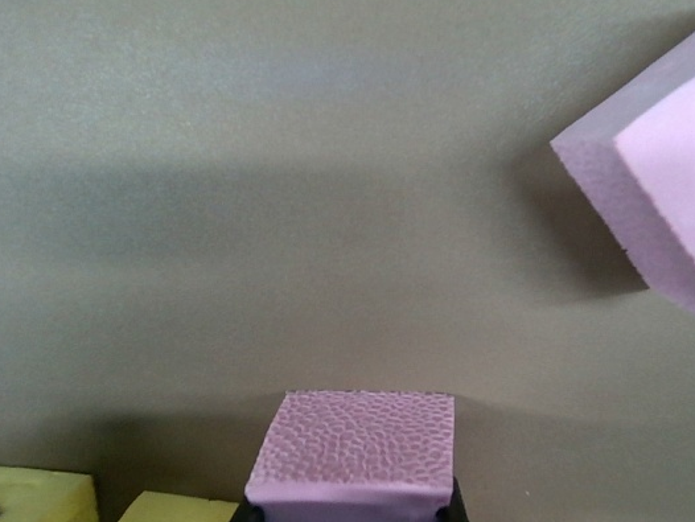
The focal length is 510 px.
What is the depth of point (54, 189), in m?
0.172
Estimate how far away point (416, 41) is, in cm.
15.0
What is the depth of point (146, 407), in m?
0.195
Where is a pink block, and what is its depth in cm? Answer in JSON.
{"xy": [352, 481], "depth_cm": 13.3}
